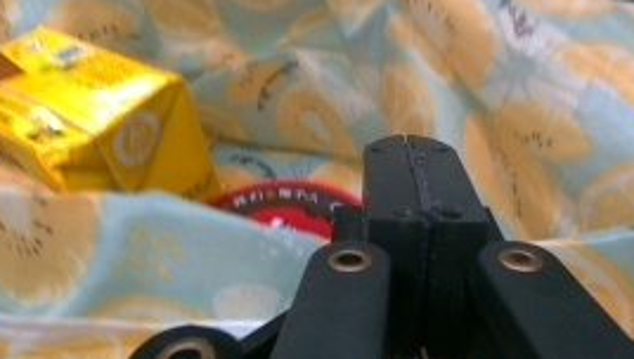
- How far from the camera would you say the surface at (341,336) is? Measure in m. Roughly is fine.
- 0.06 m
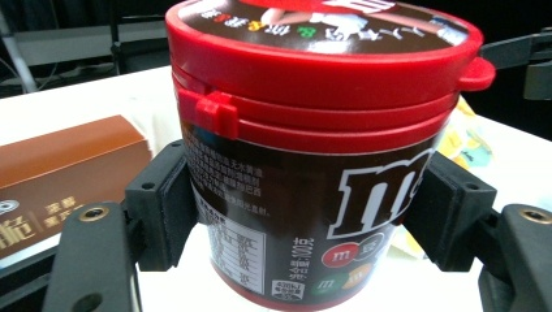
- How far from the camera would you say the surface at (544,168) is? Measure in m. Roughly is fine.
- 0.34 m
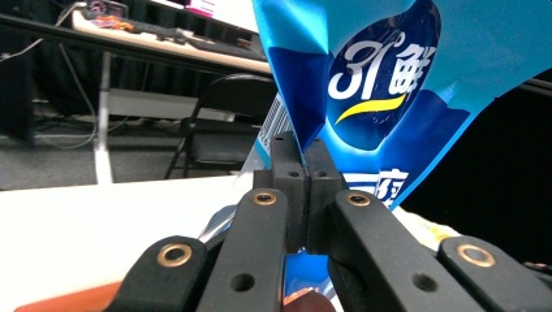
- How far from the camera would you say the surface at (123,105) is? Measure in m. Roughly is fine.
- 1.57 m
